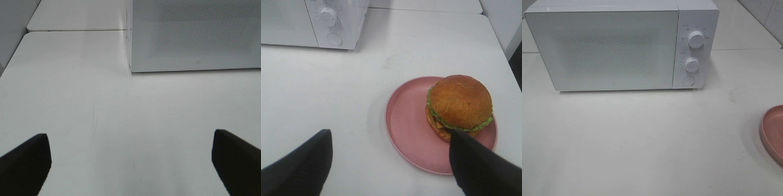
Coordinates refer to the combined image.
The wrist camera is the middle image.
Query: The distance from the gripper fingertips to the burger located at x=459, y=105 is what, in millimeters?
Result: 232 mm
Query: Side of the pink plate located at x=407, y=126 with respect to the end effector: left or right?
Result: Right
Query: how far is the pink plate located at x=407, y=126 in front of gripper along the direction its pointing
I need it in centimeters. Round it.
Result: 24 cm
